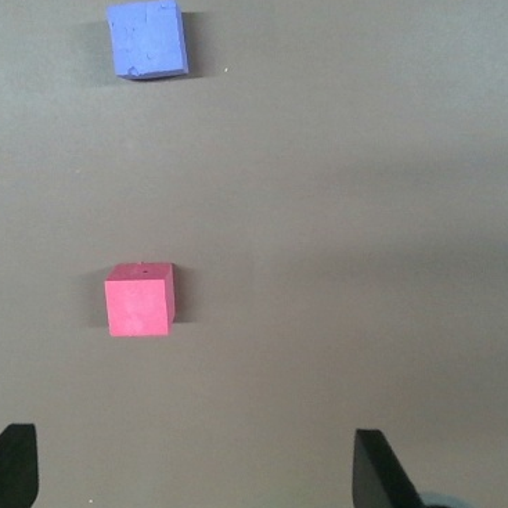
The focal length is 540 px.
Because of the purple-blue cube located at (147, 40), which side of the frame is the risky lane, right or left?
left
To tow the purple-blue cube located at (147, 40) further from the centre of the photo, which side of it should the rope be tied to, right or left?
left
